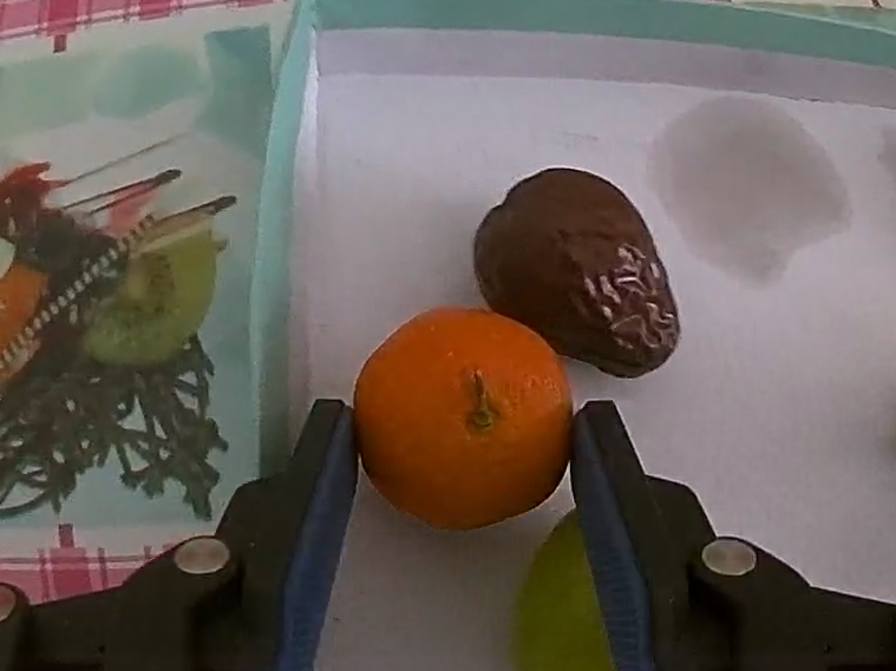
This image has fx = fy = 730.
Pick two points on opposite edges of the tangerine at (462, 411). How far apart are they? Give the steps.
Physical span ≈ 3.7 cm
Endpoints: (462, 308), (462, 528)
Span in pixels = 528 − 308 = 220 px
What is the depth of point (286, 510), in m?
0.086
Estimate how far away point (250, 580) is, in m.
0.074
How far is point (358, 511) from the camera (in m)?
0.134
